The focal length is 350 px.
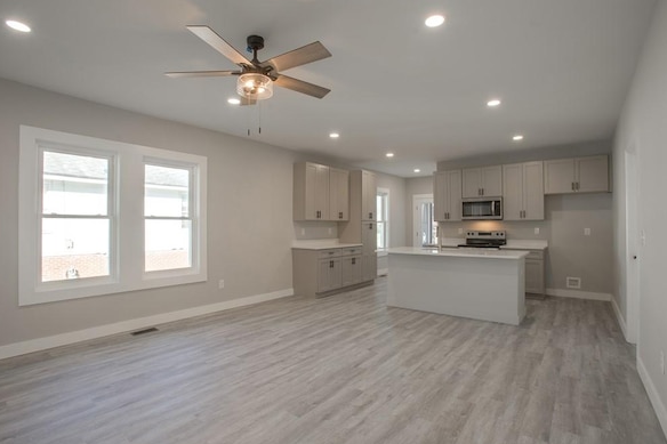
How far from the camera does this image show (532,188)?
6335 mm

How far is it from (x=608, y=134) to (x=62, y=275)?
7.69 meters

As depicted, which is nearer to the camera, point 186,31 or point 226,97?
point 186,31

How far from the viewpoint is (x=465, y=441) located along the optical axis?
2071mm

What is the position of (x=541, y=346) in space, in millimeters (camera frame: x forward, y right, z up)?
(3657, 2179, -1303)

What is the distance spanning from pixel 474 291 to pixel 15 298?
5.19 m

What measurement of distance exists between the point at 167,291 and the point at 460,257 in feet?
13.0

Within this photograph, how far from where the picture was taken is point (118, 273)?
4.24 metres

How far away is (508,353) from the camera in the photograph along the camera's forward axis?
11.4ft

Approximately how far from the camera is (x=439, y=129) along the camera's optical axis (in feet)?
17.0

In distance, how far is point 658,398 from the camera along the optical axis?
230 centimetres

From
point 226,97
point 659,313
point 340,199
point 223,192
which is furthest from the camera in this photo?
point 340,199

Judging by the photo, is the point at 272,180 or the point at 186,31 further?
the point at 272,180

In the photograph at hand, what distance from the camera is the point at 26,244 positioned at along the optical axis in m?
3.54

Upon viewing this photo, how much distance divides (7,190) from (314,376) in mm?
3471

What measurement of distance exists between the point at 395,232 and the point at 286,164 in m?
4.26

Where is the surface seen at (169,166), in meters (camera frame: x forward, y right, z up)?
(4.87, -2.27, 0.77)

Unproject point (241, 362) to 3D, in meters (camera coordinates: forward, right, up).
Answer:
(3.26, -0.86, -1.31)

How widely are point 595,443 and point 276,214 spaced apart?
5110mm

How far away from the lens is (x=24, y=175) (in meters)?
3.54

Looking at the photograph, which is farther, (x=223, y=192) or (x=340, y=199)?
(x=340, y=199)

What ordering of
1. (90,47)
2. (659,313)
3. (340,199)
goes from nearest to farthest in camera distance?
(659,313)
(90,47)
(340,199)

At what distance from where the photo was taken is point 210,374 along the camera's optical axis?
2995 mm
